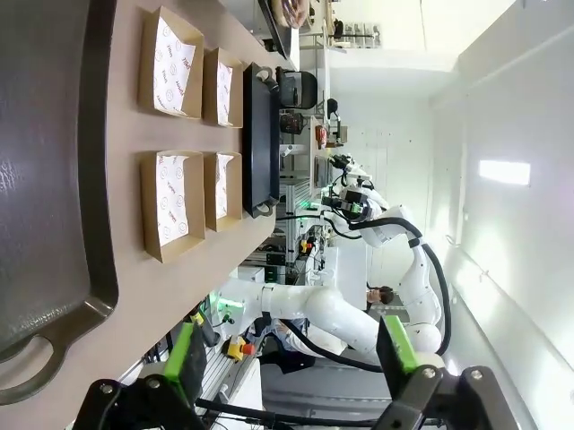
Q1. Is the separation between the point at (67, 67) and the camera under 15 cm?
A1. no

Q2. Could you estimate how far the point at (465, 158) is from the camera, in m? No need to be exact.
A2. Close to 3.41 m.

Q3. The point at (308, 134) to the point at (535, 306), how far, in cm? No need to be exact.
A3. approx 232 cm

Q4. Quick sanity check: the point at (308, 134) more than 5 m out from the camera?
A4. no

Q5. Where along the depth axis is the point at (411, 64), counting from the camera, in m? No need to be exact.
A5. It's about 3.81 m away.

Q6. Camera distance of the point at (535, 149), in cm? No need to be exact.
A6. The point at (535, 149) sits about 213 cm away.

